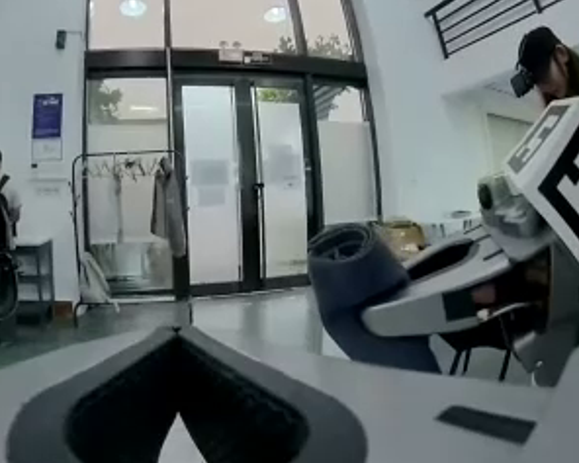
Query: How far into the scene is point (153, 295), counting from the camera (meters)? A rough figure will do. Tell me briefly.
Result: Point (153, 295) has a depth from the camera of 2.7 m.
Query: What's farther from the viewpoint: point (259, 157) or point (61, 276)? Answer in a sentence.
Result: Of point (259, 157) and point (61, 276), the more distant from the viewpoint is point (259, 157).
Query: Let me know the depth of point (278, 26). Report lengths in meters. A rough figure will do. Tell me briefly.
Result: Measured from the camera, point (278, 26) is 3.1 m away.
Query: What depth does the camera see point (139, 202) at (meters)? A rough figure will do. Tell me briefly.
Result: The camera is separated from point (139, 202) by 2.5 m.
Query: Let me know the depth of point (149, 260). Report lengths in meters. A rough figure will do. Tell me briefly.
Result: Measured from the camera, point (149, 260) is 2.7 m away.
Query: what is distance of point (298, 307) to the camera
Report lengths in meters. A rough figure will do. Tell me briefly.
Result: The picture puts point (298, 307) at a depth of 2.9 m.
